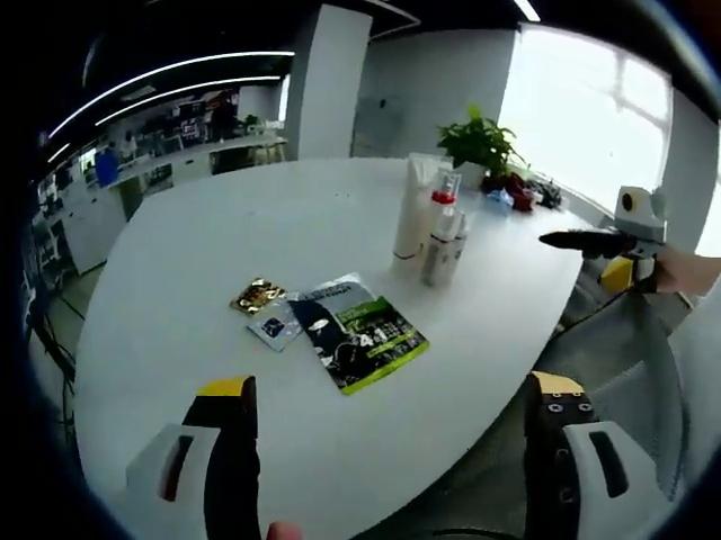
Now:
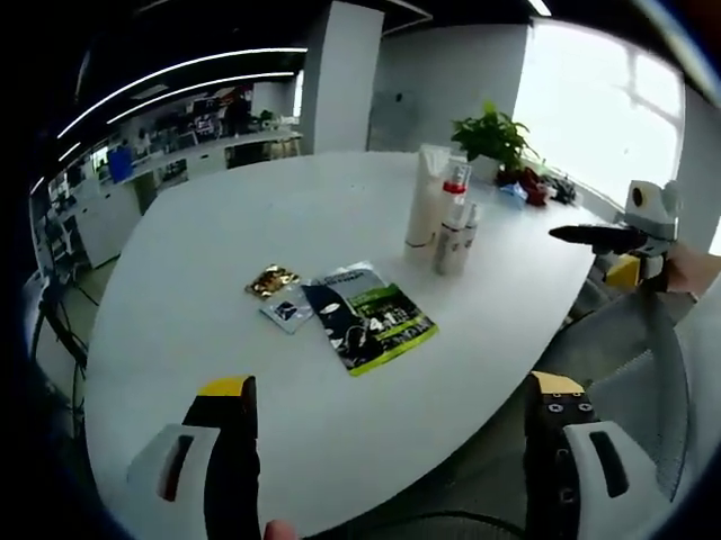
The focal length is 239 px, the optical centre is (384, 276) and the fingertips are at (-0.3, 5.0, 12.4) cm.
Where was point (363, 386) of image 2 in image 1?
[355, 405]
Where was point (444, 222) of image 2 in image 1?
[433, 233]
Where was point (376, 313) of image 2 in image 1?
[366, 328]
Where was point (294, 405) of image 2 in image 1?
[286, 427]
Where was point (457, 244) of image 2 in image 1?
[447, 256]
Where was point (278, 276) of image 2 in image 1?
[264, 290]
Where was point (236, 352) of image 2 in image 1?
[223, 372]
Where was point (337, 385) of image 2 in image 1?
[329, 405]
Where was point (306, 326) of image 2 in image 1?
[295, 344]
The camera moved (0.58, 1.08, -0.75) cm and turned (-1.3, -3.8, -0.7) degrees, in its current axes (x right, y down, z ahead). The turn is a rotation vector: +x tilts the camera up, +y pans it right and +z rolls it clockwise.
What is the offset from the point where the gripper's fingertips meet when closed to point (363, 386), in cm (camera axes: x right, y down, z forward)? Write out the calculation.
In image 1: (355, 405)
Lens distortion: too large to triangulate
Estimated depth ≈ 21.7 cm
Right of the camera ≈ -2.0 cm
Down from the camera ≈ 10.8 cm
From the fingertips = (right, down, depth) - fingertips = (-2.0, 10.8, 21.7) - (-0.3, 5.0, 12.4) = (-1.7, 5.8, 9.3) cm
Between the fingers? no
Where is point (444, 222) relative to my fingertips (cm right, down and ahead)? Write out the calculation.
In image 1: (433, 233)
Lens distortion: small
With the camera's turn undone = (433, 233) rotated by (1.3, 3.8, 0.7) degrees = (451, 227)
Shift in x = 451 - 444 = 7 px, too small to triangulate
Estimated depth ≈ 32.7 cm
Right of the camera ≈ 8.6 cm
Down from the camera ≈ -7.8 cm
From the fingertips = (right, down, depth) - fingertips = (8.6, -7.8, 32.7) - (-0.3, 5.0, 12.4) = (8.9, -12.8, 20.3) cm
Between the fingers? no
